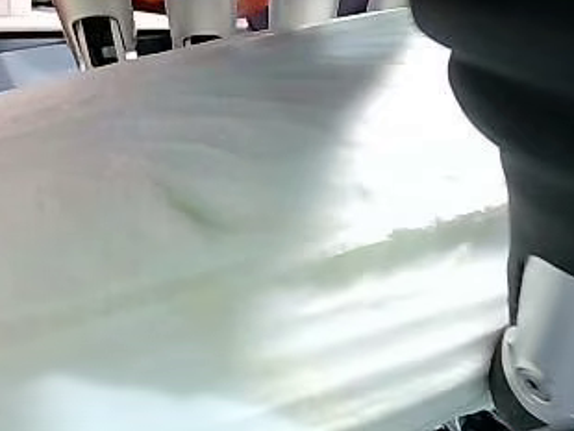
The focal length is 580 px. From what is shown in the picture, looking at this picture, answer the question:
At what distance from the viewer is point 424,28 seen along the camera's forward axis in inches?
2.65

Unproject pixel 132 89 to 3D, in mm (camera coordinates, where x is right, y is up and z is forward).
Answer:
(-32, 26, 119)

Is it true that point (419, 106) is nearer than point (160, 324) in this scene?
No

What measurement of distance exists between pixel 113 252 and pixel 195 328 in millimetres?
18

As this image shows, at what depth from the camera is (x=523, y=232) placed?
73 millimetres

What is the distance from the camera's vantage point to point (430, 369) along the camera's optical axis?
0.097 meters

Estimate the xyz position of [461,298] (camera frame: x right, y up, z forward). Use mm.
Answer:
(29, -14, 99)

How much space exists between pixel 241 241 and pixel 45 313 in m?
0.033

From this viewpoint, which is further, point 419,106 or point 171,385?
point 419,106

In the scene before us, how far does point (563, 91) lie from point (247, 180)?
2.27 inches

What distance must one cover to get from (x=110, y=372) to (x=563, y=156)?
69mm

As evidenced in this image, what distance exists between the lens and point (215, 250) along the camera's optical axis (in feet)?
0.315

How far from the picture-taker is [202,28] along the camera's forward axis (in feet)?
0.445

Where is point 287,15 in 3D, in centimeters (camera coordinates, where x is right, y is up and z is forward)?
(0.0, 4.4, 12.8)

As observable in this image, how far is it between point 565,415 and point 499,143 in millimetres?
46

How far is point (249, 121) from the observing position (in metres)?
0.111

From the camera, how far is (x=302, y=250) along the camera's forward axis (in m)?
0.097

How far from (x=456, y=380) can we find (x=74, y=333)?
62 mm

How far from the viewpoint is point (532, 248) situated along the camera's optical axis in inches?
2.88

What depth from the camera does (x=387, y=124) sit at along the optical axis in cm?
11.1
